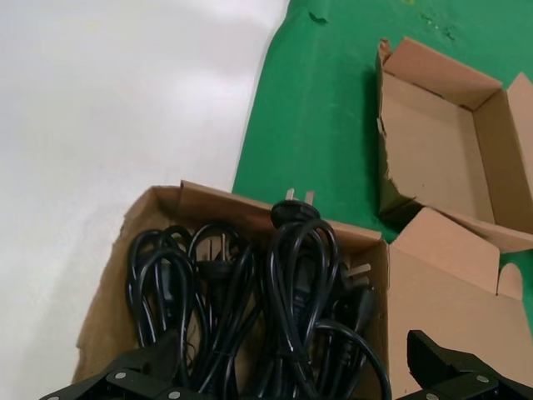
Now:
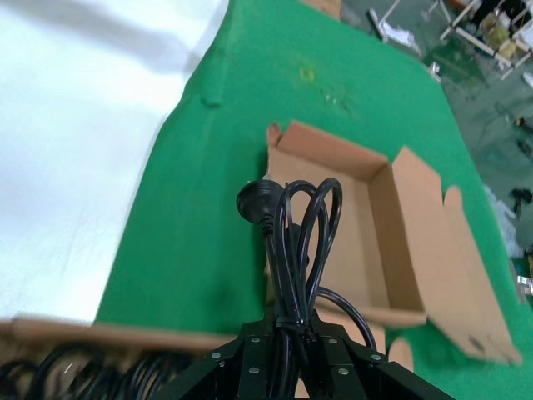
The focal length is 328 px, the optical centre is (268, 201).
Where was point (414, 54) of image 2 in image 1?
out of view
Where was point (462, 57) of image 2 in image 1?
out of view
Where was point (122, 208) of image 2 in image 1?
[242, 112]
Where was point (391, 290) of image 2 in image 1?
[499, 217]
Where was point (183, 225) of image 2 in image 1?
[298, 133]
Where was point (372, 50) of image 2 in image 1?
out of view
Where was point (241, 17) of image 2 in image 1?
out of view
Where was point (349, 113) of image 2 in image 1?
[452, 40]
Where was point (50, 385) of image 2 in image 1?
[202, 252]
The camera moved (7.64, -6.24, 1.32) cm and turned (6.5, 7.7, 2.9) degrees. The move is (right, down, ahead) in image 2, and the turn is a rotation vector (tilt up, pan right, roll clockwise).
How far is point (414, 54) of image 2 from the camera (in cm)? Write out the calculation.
In image 1: out of view, so can't triangulate
Depth by eye ≈ 327.9 cm
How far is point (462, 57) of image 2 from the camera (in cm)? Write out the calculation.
In image 1: out of view, so can't triangulate
Depth by eye ≈ 384.5 cm
